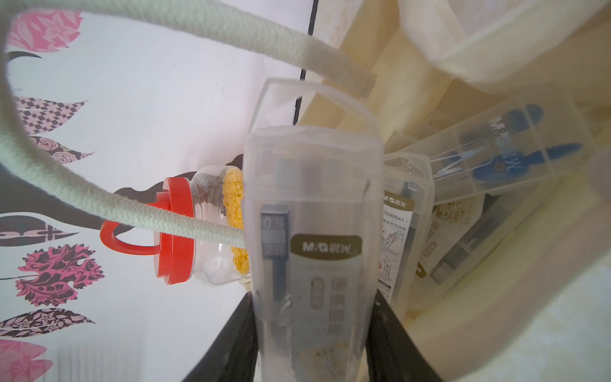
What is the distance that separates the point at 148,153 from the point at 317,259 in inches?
13.60

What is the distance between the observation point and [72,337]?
32.1 cm

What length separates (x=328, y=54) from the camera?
0.307ft

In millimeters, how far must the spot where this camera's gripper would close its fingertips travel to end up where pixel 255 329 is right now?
24

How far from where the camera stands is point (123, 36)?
266mm

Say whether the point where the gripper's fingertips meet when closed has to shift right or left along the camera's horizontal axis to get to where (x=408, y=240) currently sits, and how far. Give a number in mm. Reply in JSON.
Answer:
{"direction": "right", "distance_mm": 62}

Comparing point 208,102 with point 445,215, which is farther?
point 208,102

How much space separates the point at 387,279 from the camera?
0.147m

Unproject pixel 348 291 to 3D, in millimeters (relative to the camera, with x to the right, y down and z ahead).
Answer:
(14, 34, 72)

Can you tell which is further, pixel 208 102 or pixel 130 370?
pixel 130 370

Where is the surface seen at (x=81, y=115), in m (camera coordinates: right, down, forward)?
(-0.279, -0.078, 0.263)

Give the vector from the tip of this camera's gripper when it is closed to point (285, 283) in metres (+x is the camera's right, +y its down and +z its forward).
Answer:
(-0.008, -0.019, -0.022)

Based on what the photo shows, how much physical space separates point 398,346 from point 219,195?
0.729 feet

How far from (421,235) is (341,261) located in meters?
0.087

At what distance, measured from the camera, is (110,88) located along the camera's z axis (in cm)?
27.1

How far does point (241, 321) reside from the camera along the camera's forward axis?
0.243ft

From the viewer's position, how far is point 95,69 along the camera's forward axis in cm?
25.9

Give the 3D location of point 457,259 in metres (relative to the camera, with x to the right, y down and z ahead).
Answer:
(0.099, 0.047, 0.141)

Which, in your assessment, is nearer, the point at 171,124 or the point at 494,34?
the point at 494,34

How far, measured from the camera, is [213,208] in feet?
0.770

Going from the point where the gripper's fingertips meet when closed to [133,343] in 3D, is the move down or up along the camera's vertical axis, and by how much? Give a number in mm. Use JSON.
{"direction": "down", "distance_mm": 212}

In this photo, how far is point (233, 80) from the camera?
1.149 ft

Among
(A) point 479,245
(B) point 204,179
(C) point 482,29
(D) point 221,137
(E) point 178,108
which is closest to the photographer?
(C) point 482,29

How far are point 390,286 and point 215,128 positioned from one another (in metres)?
0.334

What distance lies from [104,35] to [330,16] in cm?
28.9

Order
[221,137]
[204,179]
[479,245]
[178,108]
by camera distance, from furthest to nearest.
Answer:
[221,137] > [178,108] > [204,179] > [479,245]

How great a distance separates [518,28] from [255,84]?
363 millimetres
